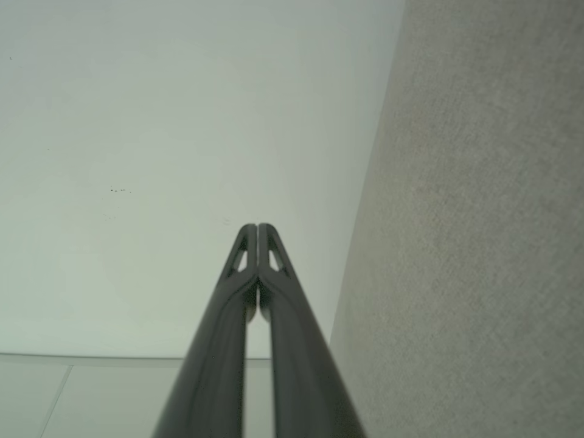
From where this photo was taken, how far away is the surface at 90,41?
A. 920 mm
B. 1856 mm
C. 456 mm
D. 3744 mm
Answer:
C
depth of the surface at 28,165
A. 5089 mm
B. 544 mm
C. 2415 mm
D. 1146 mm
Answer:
B
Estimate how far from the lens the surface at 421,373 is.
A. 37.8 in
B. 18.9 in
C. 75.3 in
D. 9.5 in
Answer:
D
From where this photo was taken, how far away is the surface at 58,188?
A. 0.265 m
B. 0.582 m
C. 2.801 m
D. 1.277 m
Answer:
B
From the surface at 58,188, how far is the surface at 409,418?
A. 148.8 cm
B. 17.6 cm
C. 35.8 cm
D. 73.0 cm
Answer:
D
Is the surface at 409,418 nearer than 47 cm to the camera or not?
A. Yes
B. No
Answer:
A
